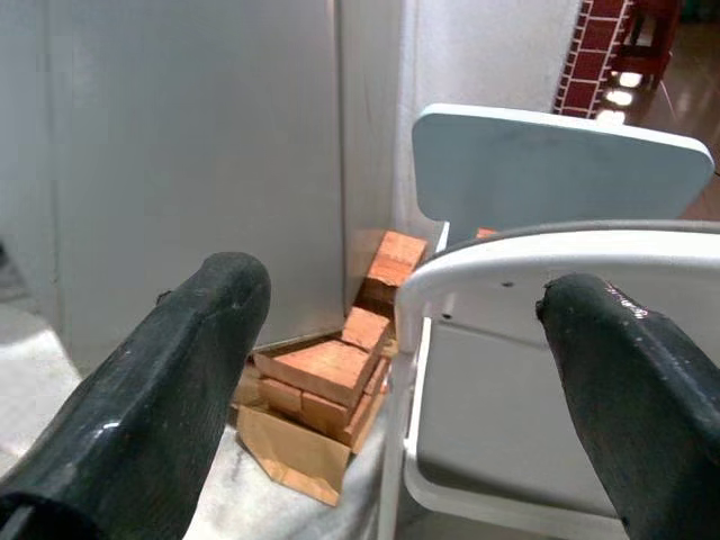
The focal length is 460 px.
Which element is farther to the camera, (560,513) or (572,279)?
(560,513)

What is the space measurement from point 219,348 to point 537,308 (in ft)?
0.24

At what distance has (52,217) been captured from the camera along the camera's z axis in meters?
0.55

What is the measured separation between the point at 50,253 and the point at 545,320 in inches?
25.55

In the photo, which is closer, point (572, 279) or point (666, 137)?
point (572, 279)

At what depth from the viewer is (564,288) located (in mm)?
97

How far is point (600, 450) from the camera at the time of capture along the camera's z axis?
80 millimetres

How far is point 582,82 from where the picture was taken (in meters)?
0.81

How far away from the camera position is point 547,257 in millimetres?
196

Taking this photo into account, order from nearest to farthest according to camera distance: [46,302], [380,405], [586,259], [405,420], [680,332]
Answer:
[680,332] → [586,259] → [405,420] → [46,302] → [380,405]

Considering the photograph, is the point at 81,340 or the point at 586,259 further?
the point at 81,340

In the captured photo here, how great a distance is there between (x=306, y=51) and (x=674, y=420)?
527 mm

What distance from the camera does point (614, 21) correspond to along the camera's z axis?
2.453ft

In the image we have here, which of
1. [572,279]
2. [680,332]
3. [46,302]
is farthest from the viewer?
[46,302]

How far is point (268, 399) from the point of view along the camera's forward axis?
2.917 feet

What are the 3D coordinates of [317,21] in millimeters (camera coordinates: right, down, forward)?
(-47, -270, 494)

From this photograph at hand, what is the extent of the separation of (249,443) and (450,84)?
2.635ft

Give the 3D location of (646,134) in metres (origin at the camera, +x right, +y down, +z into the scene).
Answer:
(0.351, -0.162, 0.549)

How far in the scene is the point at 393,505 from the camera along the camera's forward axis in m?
0.48

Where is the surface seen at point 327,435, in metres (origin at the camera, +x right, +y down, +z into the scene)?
(-0.062, 0.323, 0.858)

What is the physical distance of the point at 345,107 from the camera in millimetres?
594

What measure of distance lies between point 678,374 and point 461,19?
0.90m

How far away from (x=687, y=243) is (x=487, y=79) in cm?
77.8
